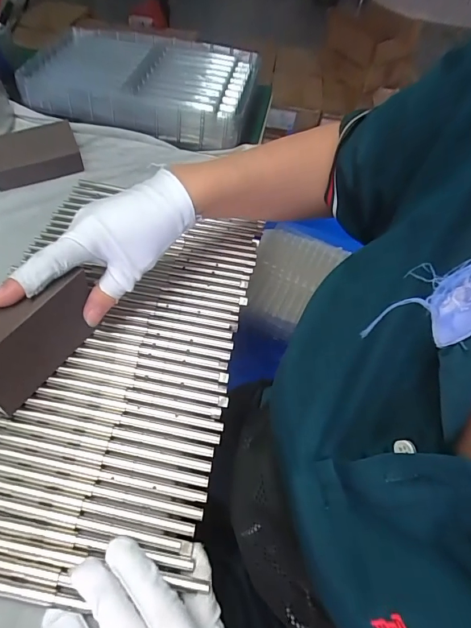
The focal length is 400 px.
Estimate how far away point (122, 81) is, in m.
0.511
